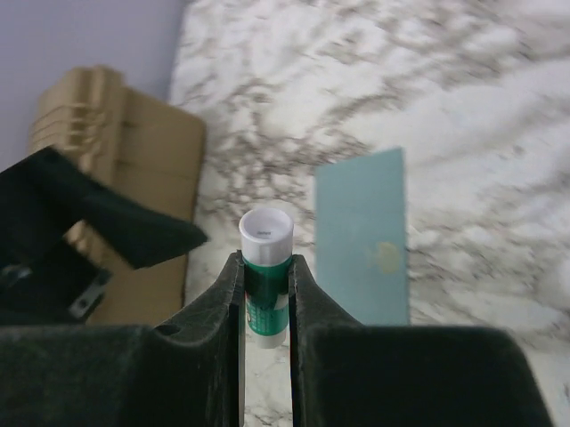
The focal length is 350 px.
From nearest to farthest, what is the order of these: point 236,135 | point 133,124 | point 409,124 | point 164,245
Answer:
point 164,245 < point 409,124 < point 133,124 < point 236,135

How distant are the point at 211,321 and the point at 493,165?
29.0 centimetres

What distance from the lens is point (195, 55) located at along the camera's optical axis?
0.672 m

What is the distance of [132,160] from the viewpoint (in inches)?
19.58

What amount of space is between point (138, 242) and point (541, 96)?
32.1 centimetres

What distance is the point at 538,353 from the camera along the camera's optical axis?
0.253 metres

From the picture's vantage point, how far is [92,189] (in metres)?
0.224

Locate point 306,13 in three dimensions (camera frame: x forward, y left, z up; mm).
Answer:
(469, -26, 274)

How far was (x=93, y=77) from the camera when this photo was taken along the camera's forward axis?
0.454 metres

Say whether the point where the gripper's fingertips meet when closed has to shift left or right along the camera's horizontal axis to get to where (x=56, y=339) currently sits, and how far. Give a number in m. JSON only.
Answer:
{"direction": "left", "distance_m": 0.017}

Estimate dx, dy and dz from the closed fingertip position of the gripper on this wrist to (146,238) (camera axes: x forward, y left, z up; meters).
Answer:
(0.079, 0.087, 0.004)

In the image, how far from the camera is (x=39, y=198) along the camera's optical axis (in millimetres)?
219

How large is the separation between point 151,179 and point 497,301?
465 mm

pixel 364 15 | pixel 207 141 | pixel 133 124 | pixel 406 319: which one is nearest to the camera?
pixel 406 319

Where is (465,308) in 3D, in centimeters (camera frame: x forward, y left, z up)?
(29.0, -14.9, -7.7)

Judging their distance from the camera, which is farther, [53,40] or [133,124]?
[53,40]

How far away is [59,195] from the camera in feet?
0.728

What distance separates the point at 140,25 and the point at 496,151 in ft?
2.385

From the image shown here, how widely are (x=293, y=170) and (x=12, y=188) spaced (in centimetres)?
30.0

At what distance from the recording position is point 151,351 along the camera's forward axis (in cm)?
4.1

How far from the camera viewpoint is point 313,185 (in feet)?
1.383

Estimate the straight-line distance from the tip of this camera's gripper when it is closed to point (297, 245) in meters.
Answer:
0.282

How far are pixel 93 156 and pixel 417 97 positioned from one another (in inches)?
15.53

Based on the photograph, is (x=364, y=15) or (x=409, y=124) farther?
(x=364, y=15)

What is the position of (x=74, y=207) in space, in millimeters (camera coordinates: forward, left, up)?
(224, 138, 5)

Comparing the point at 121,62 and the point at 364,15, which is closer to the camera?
the point at 364,15

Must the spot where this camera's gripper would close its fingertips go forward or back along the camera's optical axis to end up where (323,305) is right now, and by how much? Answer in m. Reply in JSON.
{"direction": "back", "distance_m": 0.060}
